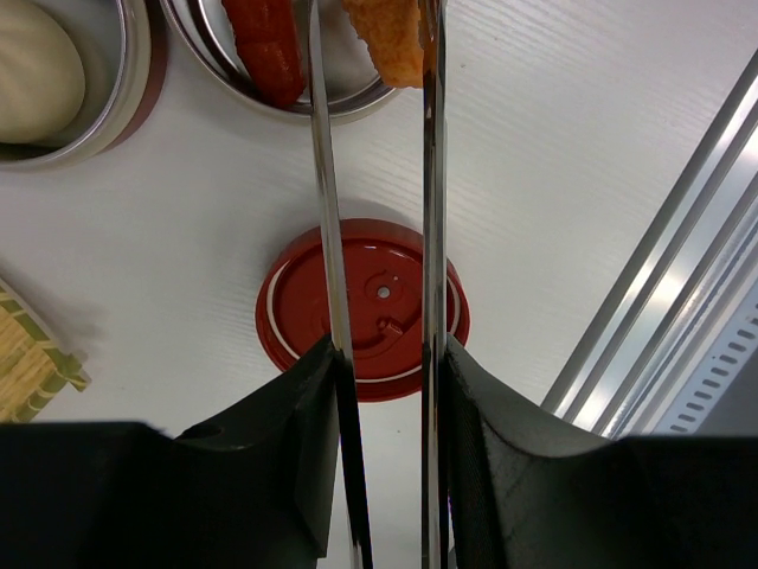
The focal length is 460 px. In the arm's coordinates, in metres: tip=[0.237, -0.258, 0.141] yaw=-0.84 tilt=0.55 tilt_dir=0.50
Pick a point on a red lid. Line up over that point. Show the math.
Red lid: at (383, 249)
Where the gripper would land: (363, 259)
Error right in the image ≈ 0.010 m
Error up in the image ≈ 0.006 m
Image right, in the arm's axes = (cos(yaw), sin(yaw)) = (cos(-0.84), sin(-0.84)) = (0.667, -0.745)
Image up, in the arm's axes = (-sin(yaw), cos(yaw)) = (0.745, 0.667)
Move = error right × image right + error up × image up = 0.010 × (0.667, -0.745) + 0.006 × (0.745, 0.667) = (0.011, -0.003) m
New position = tip + move = (0.237, -0.258) + (0.011, -0.003) = (0.248, -0.261) m
Distance to move = √(0.011² + (-0.003)²) = 0.011 m
Lined up before moving (within 0.02 m)? 0.011 < 0.02, so yes
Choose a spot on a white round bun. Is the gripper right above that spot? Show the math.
White round bun: at (40, 64)
Where the gripper would land: (363, 259)
Error right in the image ≈ -0.128 m
Error up in the image ≈ 0.091 m
Image right, in the arm's axes = (cos(yaw), sin(yaw)) = (cos(-0.84), sin(-0.84)) = (0.667, -0.745)
Image up, in the arm's axes = (-sin(yaw), cos(yaw)) = (0.745, 0.667)
Move = error right × image right + error up × image up = -0.128 × (0.667, -0.745) + 0.091 × (0.745, 0.667) = (-0.018, 0.156) m
New position = tip + move = (0.237, -0.258) + (-0.018, 0.156) = (0.219, -0.102) m
Distance to move = √((-0.018)² + 0.156²) = 0.157 m
Lined up (within 0.02 m)? 0.157 ≥ 0.02, so no
